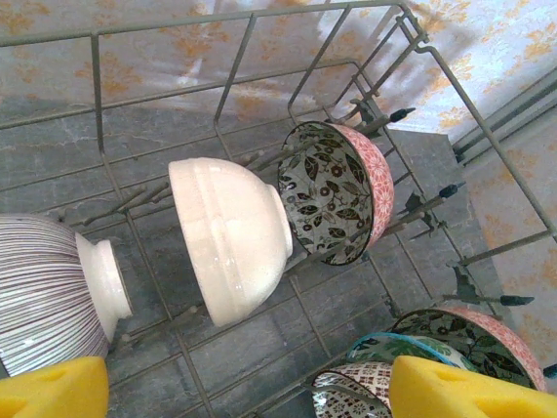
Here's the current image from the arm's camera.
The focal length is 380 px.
In this picture, the white bowl at pixel x=230, y=214 is left of the gripper or right?
left

The striped bowl at pixel x=53, y=295 and the green floral bowl at pixel x=382, y=346, which one is more close to the robot fingers?
the striped bowl

If we only count the gripper's forward direction, how far is the white bowl at pixel x=230, y=214 from the fingertips?
13.1 cm

Give me the side offset to the leaf-patterned bowl at pixel x=337, y=190, measured from the fingertips.
8.1 cm to the right

How much approach distance remains between the fingertips and the leaf-patterned bowl at pixel x=337, y=190?
26.3 cm

